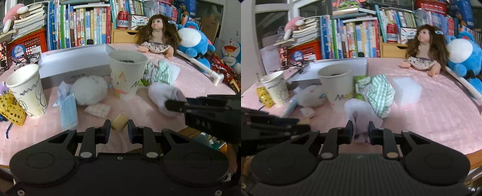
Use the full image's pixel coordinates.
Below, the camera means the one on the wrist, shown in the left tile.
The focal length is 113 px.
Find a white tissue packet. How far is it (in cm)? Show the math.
Location: (98, 110)
Endpoints: (87, 106), (109, 112)
Apparent size = √((109 − 87)² + (112 − 106)²) = 23 px
Actual size ≈ 4.2 cm
Distance from the camera = focal length × actual size / apparent size = 113 × 4.2 / 23 = 20.6 cm
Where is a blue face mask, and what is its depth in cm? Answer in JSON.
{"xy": [68, 110], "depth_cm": 18.2}
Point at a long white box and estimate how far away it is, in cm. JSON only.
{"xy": [75, 60], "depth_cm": 38.1}
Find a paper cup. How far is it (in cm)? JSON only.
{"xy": [127, 73], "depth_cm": 19.6}
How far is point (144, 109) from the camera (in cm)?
22.6
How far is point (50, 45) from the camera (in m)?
0.489
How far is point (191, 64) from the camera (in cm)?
47.2
